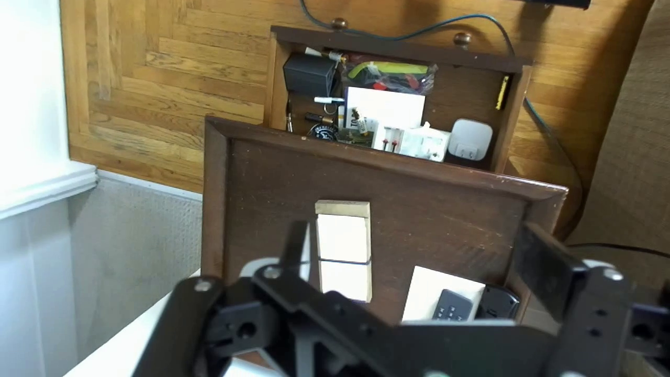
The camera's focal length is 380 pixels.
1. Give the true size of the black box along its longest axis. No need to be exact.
90 millimeters.
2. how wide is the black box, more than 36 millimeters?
Yes.
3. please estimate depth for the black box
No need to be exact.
610 millimeters.
